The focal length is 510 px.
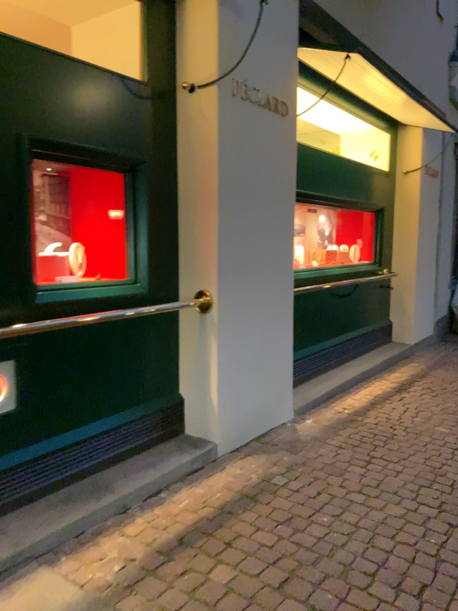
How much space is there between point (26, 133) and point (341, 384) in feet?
11.6

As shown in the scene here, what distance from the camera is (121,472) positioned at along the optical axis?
2736 mm

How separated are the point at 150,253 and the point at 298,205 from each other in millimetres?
1946

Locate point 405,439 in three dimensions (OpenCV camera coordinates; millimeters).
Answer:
(1261, 997, 3607)

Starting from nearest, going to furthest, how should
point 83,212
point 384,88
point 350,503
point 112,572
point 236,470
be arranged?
point 112,572, point 350,503, point 236,470, point 83,212, point 384,88

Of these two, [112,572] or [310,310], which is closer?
[112,572]

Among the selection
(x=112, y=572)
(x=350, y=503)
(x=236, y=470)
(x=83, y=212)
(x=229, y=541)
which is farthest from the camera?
(x=83, y=212)

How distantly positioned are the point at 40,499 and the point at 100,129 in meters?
1.86

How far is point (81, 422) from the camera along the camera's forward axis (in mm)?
2705

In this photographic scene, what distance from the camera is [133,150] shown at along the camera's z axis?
9.34 ft

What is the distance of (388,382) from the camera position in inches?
194

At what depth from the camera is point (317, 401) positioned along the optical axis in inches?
171

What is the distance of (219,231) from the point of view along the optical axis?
310 centimetres

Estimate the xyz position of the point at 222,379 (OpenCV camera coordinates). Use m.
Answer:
(-0.04, 0.51, 3.22)

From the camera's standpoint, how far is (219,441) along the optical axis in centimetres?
324

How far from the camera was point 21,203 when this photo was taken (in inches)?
90.4

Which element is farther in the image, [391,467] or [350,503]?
[391,467]

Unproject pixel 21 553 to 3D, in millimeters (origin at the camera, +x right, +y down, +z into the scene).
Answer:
(-845, 1043, 2078)

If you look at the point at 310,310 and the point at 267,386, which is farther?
the point at 310,310

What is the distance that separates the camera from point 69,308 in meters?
2.61

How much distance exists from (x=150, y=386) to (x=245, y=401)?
713 millimetres

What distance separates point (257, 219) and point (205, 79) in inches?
36.9

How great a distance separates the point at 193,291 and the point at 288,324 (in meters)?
0.89
